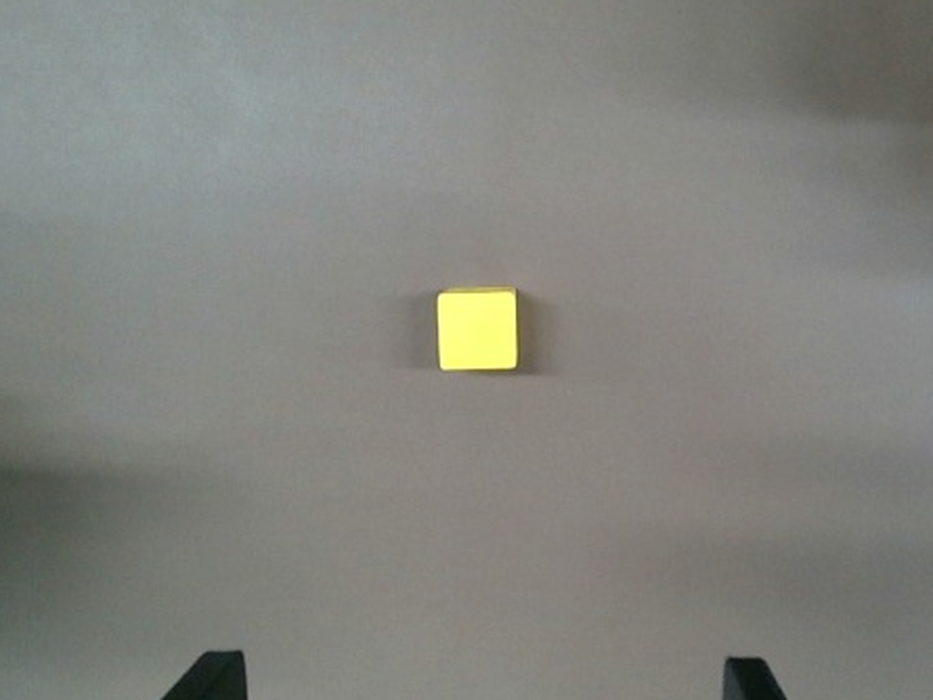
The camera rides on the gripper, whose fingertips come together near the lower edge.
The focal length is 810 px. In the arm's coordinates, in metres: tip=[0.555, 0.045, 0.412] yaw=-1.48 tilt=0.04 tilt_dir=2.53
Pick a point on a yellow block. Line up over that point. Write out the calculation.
Yellow block: at (479, 317)
Spot straight below the gripper: (541, 379)
Offset right in the picture: about -0.038 m
Offset up in the picture: about 0.048 m
Picture right, in the arm's axes = (cos(yaw), sin(yaw)) = (cos(-1.48), sin(-1.48)) = (0.091, -0.996)
Picture up, in the arm's axes = (-sin(yaw), cos(yaw)) = (0.996, 0.091)
Move = offset right * picture right + offset up * picture up = -0.038 * (0.091, -0.996) + 0.048 * (0.996, 0.091) = (0.044, 0.042) m
Goal = tip + move = (0.555, 0.045) + (0.044, 0.042) = (0.599, 0.087) m
Length of the move = sqrt(0.044^2 + 0.042^2) = 0.061 m
Already lined up (within 0.02 m)? 0.061 >= 0.02, so no
